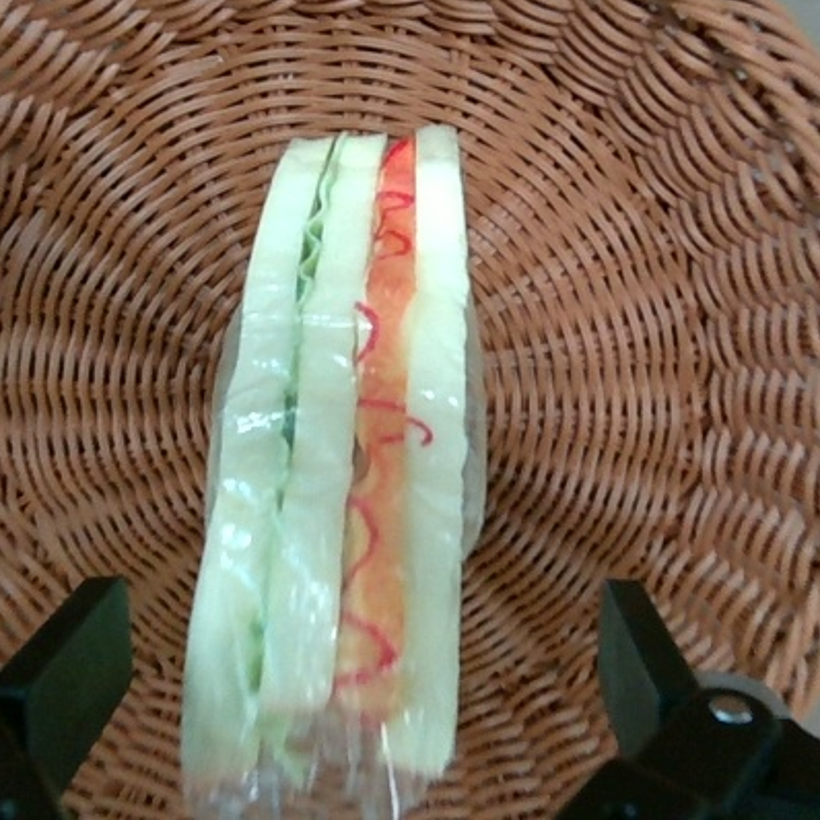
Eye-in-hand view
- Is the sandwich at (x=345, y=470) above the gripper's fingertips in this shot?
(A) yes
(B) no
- A
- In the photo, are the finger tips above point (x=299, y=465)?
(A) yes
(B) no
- B
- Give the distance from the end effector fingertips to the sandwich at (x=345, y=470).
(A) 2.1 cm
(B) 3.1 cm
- B
